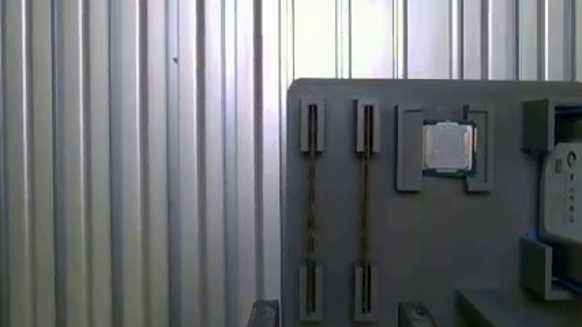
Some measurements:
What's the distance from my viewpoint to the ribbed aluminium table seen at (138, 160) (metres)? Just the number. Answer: 0.372
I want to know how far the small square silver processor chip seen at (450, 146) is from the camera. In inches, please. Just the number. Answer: 14.0
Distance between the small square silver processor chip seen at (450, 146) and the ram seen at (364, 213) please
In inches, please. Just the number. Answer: 2.8
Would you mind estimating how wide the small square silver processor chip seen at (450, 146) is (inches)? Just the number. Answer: 1.3
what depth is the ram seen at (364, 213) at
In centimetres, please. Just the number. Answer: 36.2
